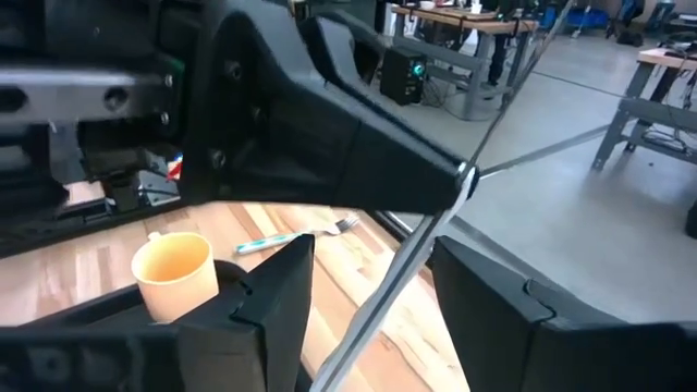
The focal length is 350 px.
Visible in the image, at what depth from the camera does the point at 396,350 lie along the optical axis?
427 mm

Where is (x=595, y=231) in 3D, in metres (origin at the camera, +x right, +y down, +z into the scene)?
(1.433, 0.214, 2.026)

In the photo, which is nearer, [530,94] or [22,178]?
[22,178]

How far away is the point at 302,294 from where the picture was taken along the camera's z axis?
89mm

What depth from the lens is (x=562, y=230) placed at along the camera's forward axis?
202.6 centimetres

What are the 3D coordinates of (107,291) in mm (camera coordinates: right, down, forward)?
(-326, 132, 478)

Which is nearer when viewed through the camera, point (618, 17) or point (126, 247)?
point (126, 247)

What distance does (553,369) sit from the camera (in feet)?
0.176

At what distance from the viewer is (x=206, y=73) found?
0.287 ft

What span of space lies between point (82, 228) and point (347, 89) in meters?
0.621

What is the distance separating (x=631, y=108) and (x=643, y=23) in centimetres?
445.0

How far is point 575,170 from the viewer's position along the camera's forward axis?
2.628m

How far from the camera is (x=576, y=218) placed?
6.963ft

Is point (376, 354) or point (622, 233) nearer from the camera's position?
point (376, 354)

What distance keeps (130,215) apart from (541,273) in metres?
1.772

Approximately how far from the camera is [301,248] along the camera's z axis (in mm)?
95

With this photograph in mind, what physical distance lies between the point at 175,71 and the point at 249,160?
3.1 centimetres
